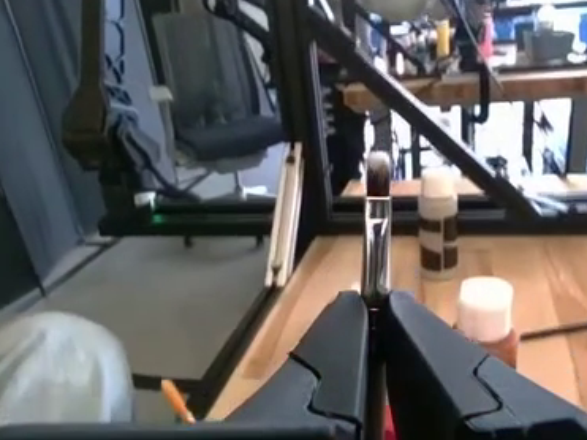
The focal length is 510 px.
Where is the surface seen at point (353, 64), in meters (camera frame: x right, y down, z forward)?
(0.059, -0.149, 0.495)

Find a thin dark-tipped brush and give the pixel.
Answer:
[375,242]

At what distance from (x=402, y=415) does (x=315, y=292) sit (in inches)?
15.04

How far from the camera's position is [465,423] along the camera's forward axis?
0.190 ft

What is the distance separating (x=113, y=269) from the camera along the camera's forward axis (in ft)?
8.378

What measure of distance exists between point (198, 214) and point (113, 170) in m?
0.111

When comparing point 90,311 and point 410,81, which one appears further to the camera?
point 90,311

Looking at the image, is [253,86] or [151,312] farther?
[253,86]

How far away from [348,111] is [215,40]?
135.2cm

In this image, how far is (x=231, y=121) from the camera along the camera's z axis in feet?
9.022

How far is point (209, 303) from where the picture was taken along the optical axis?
6.979 ft

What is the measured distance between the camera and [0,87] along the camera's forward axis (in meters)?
2.328

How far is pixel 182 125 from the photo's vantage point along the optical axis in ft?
8.917

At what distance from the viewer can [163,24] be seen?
8.537ft

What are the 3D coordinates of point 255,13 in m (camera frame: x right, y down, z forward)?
(-0.109, -0.613, 1.557)

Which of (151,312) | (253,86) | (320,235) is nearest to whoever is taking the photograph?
(320,235)

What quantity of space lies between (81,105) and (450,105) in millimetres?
1094

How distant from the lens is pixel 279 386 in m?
0.066
